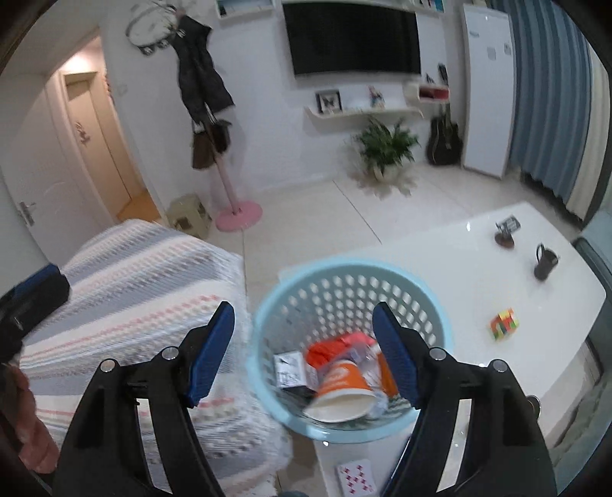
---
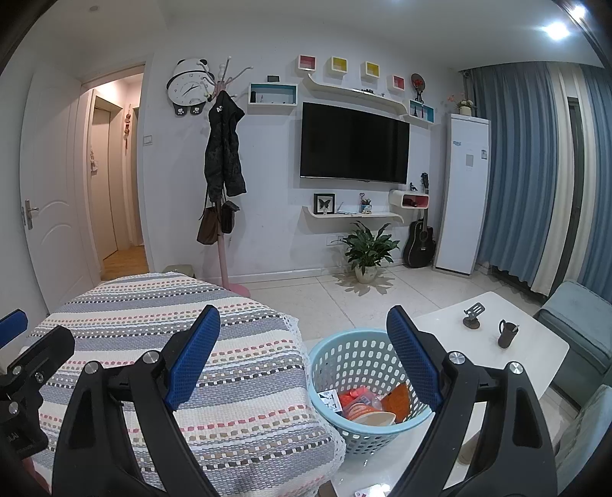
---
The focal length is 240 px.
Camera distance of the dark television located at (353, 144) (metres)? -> Around 1.83 m.
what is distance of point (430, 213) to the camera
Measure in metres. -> Around 2.37 m.
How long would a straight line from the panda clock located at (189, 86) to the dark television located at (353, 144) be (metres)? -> Around 1.44 m.
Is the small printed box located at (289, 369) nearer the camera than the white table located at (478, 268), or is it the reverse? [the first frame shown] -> The small printed box.
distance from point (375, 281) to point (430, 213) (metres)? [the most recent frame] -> Around 1.05 m.
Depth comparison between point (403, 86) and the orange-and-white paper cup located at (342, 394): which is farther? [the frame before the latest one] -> Point (403, 86).
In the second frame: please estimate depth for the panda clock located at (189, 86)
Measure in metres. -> Around 1.32 m.
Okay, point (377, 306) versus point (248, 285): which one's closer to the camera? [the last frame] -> Point (377, 306).
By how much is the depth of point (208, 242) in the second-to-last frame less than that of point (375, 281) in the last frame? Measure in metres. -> 0.53 m.
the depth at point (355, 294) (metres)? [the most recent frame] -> Around 1.88 m.
